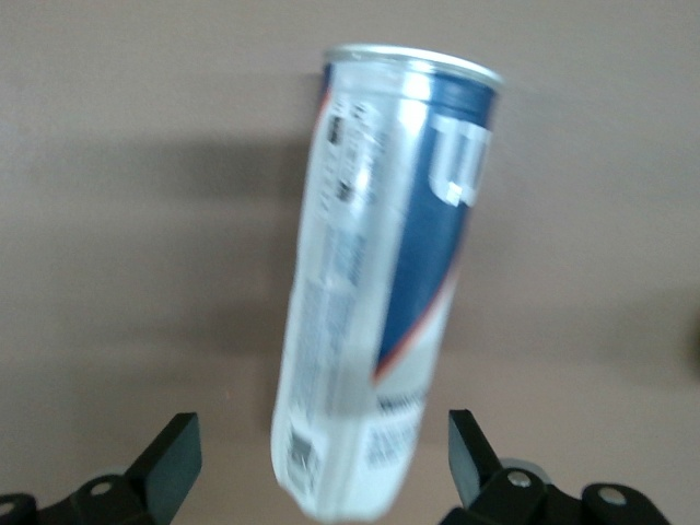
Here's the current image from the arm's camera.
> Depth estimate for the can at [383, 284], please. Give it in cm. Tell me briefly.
Roughly 16.0 cm.
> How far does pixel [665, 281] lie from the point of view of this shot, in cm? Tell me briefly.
Roughly 23.4 cm from the viewpoint.
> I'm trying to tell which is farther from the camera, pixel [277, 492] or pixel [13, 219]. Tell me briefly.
Pixel [277, 492] sits farther back.
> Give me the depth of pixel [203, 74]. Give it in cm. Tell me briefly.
The depth is 21.2 cm.
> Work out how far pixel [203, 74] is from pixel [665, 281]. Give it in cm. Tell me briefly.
Approximately 27.2 cm.
